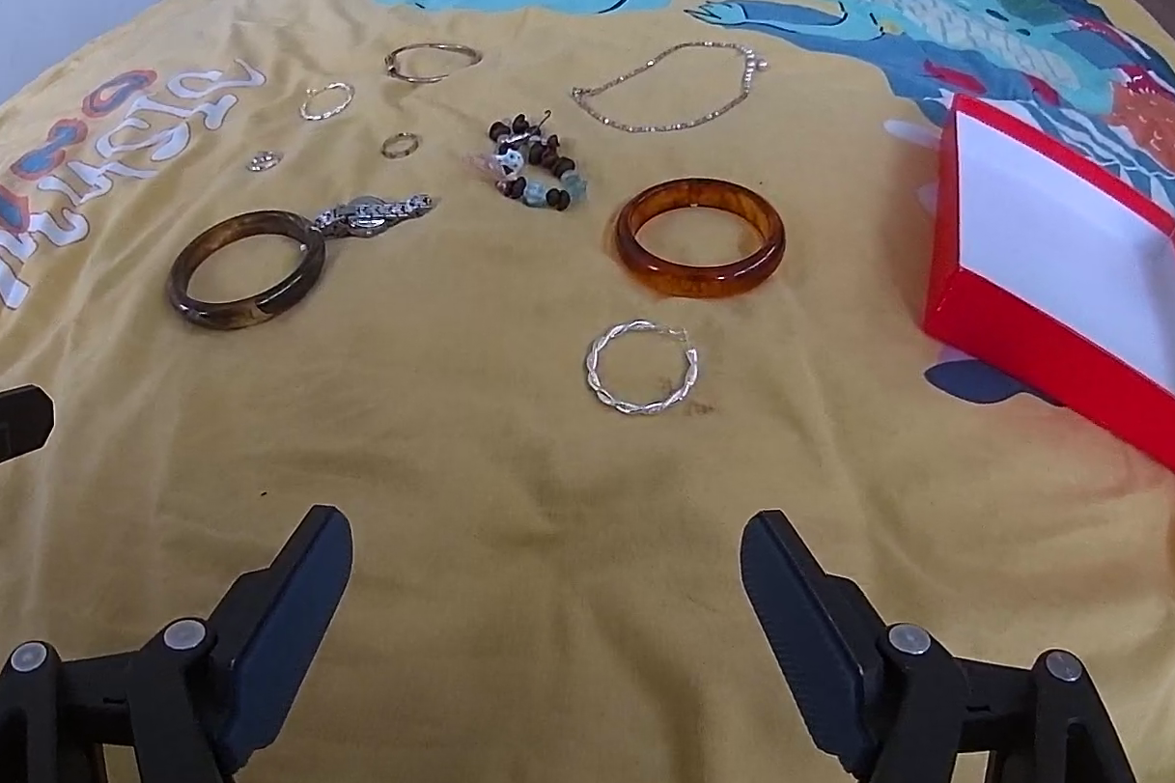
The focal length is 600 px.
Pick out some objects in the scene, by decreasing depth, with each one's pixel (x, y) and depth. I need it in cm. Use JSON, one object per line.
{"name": "small ring", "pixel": [402, 144], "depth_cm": 30.7}
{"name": "beaded stone bracelet", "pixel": [520, 143], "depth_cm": 30.2}
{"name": "dark brown bangle", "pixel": [666, 278], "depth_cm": 23.3}
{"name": "dark brown bangle", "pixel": [273, 301], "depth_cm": 22.5}

